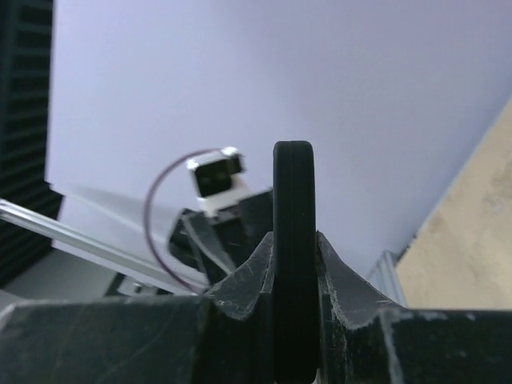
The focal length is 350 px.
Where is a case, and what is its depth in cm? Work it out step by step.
Position in the image: (294, 184)
Edges: (275, 262), (315, 262)
Size in pixels = 315 - 275 = 40 px
Actual size: about 1.2 cm
Depth = focal length * actual size / size in pixels = 350 * 1.2 / 40 = 10.5 cm
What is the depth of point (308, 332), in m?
0.095
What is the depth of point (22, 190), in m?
2.714
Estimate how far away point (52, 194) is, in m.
3.101
